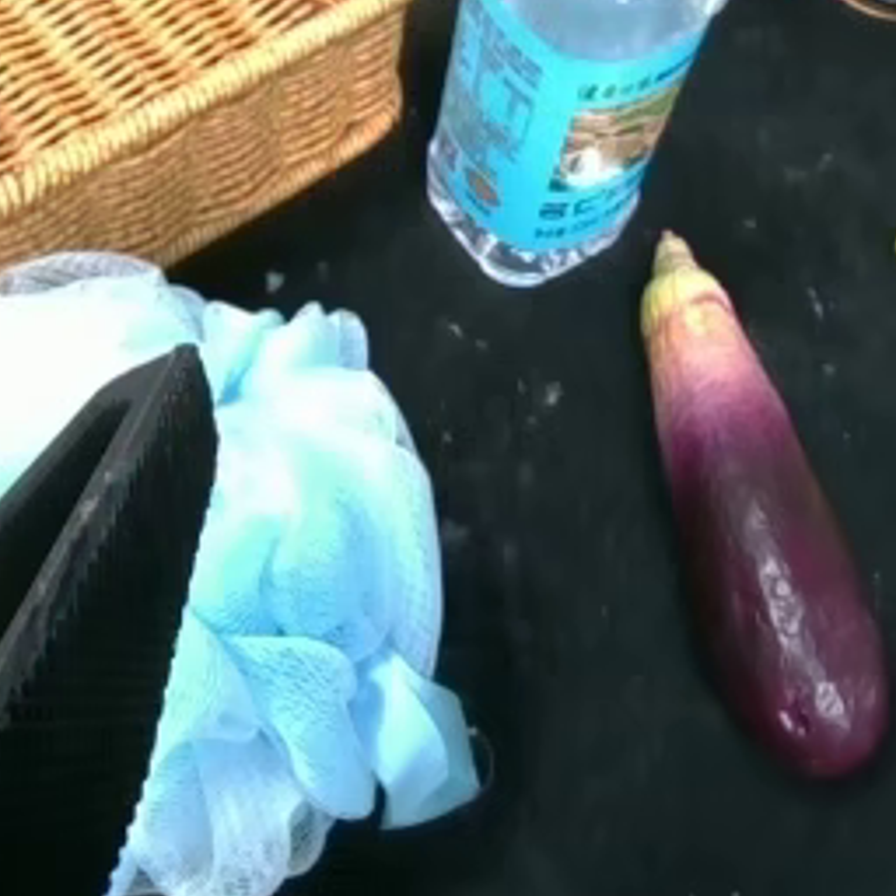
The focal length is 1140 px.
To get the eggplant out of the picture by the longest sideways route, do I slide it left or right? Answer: left
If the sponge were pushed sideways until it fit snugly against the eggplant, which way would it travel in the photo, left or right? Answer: right
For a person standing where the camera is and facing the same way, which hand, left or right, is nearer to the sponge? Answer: left
